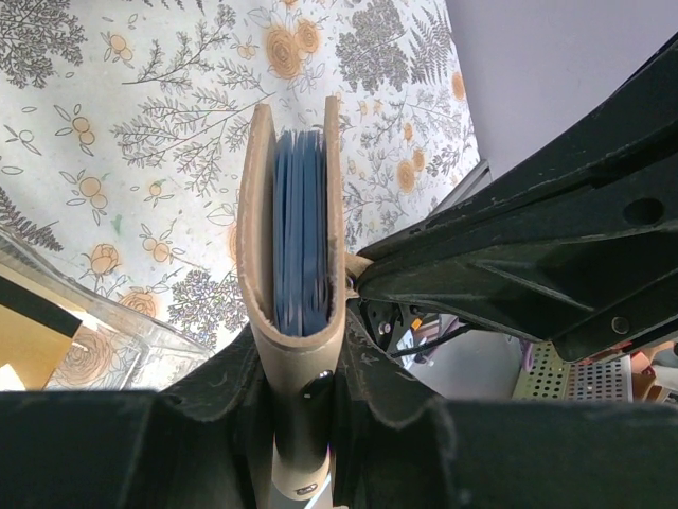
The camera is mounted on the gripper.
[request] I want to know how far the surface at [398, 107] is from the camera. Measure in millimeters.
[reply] Close to 548 mm.
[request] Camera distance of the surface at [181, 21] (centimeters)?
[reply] It's about 31.6 cm away.
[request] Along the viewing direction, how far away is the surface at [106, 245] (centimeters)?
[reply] The surface at [106, 245] sits about 27.2 cm away.
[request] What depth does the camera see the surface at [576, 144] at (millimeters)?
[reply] I'd estimate 135 mm.
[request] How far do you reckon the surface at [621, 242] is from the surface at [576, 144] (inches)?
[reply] Roughly 1.4 in in a straight line.
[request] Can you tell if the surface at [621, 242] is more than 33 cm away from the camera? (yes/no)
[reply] No.
